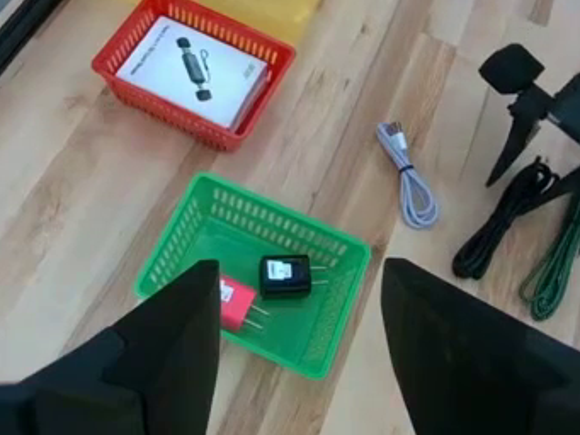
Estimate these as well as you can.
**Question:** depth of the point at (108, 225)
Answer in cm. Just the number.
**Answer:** 47.0

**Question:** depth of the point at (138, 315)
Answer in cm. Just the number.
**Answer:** 7.9

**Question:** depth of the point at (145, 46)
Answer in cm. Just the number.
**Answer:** 50.4

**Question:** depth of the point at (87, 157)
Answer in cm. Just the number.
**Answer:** 49.0

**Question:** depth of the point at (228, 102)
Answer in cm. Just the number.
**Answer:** 49.5

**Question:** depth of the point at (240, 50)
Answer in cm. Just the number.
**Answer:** 52.0

